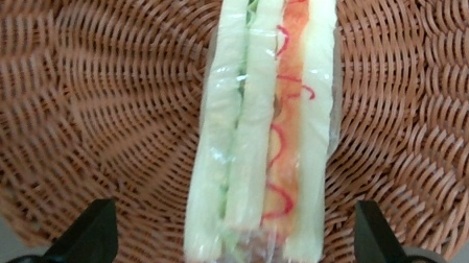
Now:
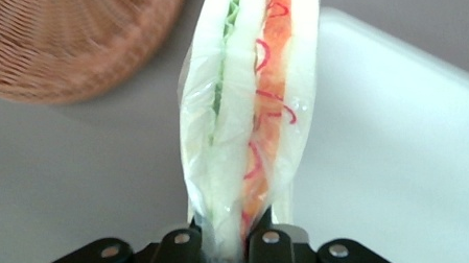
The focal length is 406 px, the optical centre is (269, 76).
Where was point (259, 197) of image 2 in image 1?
moved
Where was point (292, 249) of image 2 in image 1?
on the gripper
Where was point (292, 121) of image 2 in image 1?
moved
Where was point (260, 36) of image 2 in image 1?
moved
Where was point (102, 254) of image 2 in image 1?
on the gripper
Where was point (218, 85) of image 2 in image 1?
moved
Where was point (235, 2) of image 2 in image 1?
moved
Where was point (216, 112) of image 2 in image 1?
moved
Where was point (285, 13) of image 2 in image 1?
moved
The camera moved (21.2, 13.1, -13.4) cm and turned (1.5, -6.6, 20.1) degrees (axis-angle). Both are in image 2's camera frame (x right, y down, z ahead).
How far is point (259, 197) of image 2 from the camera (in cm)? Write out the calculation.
Same point in image 1: it moved, so can't triangulate
Depth ≈ 13.0 cm
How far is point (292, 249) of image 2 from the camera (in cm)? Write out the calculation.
Same point in image 1: it moves with the camera, so can't triangulate
Depth ≈ 11.3 cm
